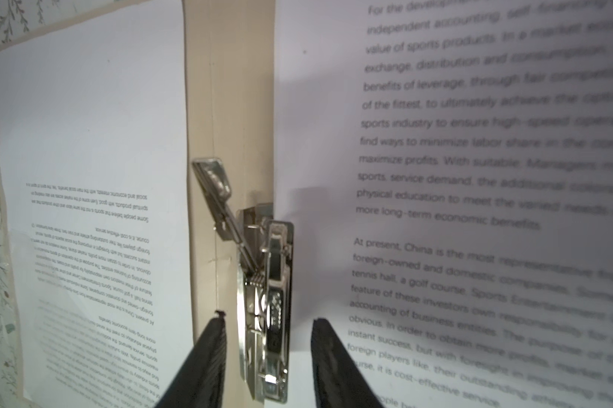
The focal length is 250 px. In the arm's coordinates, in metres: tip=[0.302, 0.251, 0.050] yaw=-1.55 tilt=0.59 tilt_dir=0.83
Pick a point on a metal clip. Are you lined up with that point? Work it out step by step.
Metal clip: pixel (268, 340)
Spot straight below the gripper: (272, 325)
Offset right in the picture: about -0.002 m
Offset up in the picture: about -0.007 m
Picture right, in the arm's axes = (cos(yaw), sin(yaw)) = (cos(-1.55), sin(-1.55)) = (0.021, -1.000)
Picture up, in the arm's axes = (-sin(yaw), cos(yaw)) = (1.000, 0.021)
Move = offset right * picture right + offset up * picture up = -0.002 * (0.021, -1.000) + (-0.007) * (1.000, 0.021) = (-0.007, 0.002) m
Target = tip + move = (0.302, 0.251) + (-0.007, 0.002) = (0.295, 0.253) m
Distance to move = sqrt((-0.007)^2 + 0.002^2) = 0.007 m
Lined up (within 0.02 m)? 0.007 < 0.02, so yes
